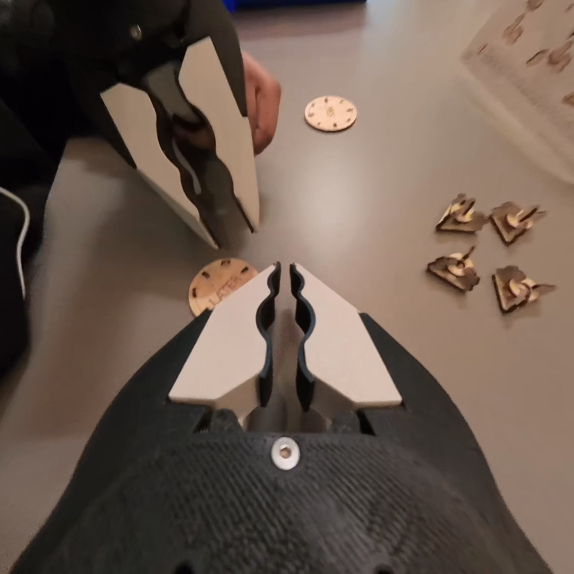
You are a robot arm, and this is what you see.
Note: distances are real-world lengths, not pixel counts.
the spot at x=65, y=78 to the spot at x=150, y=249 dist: 0.205 meters
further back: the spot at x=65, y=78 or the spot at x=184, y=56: the spot at x=65, y=78
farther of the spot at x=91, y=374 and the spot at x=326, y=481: the spot at x=91, y=374
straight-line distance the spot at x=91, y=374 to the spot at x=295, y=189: 0.202 meters
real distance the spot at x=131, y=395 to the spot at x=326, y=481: 0.053 meters
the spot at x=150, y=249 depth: 0.191 meters
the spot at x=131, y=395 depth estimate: 0.064 meters
